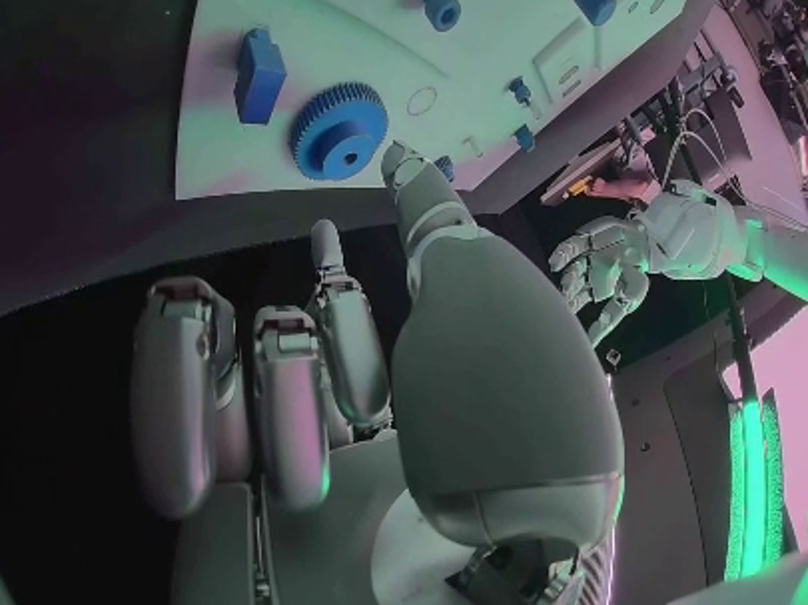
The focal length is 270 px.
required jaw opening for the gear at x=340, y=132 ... 6 cm.
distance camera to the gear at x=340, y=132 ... 14 cm.
